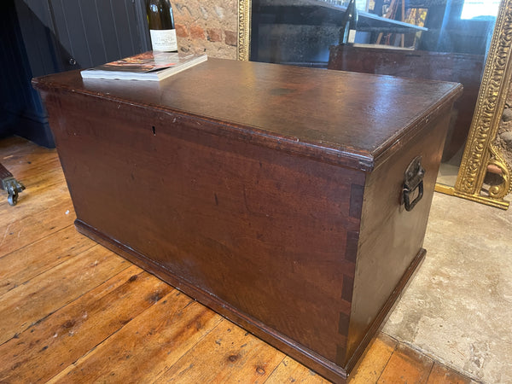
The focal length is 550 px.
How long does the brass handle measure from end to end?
0.13 metres.

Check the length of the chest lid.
1.02 metres.

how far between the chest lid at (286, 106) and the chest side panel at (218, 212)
0.31 metres.

